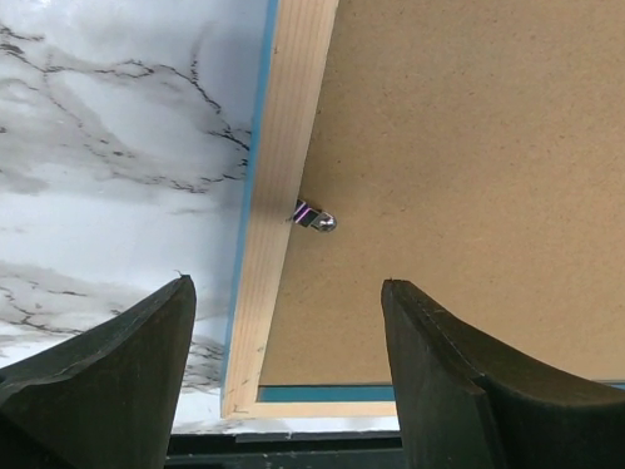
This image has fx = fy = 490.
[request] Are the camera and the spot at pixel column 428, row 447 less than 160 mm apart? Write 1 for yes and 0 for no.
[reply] 1
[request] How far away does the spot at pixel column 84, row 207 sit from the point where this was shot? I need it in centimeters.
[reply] About 16.7 cm.
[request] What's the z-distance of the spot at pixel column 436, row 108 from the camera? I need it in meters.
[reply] About 0.156 m.
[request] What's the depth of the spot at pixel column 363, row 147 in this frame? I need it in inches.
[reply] About 6.4 in.
